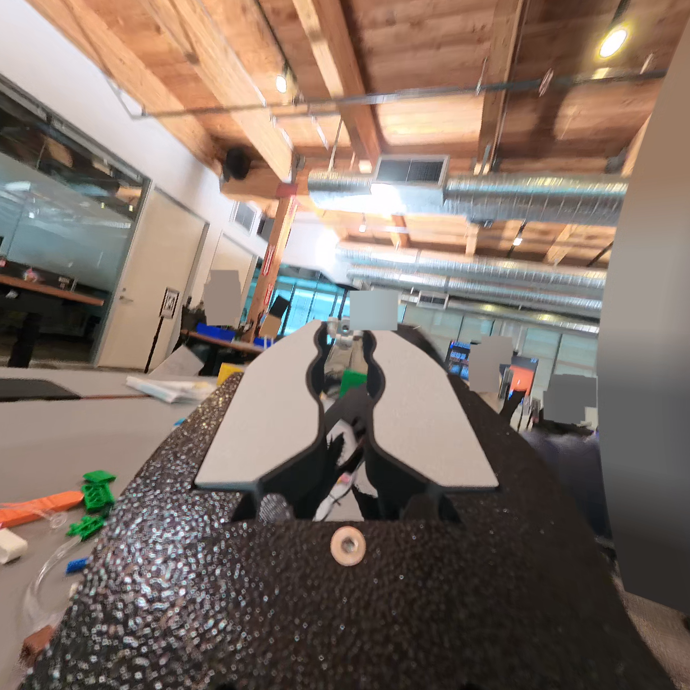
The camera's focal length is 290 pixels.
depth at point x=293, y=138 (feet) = 12.2
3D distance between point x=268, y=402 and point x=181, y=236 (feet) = 16.4
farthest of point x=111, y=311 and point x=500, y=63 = point x=111, y=311
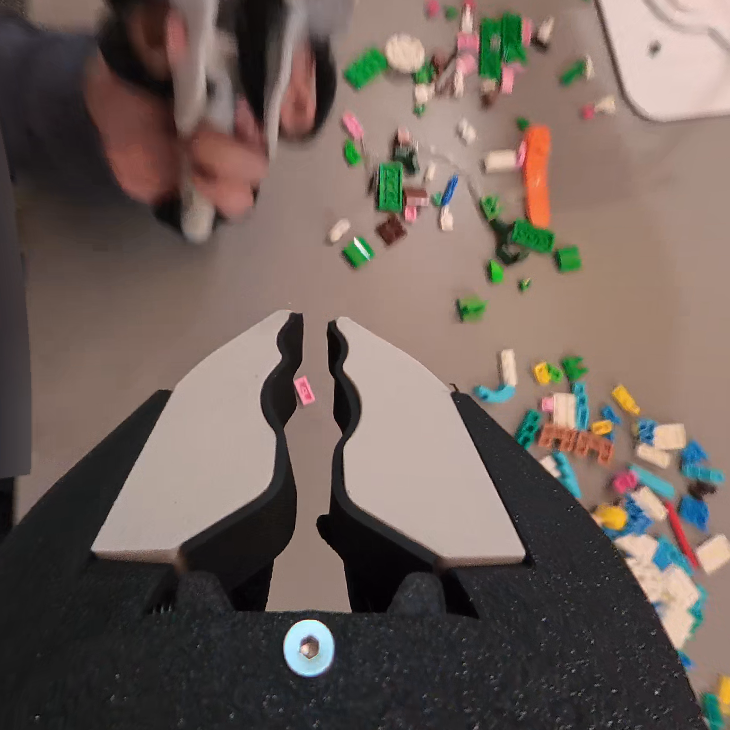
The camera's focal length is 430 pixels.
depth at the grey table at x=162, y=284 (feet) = 0.8
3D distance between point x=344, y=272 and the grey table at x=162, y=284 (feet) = 0.4
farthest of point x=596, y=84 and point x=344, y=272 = point x=596, y=84
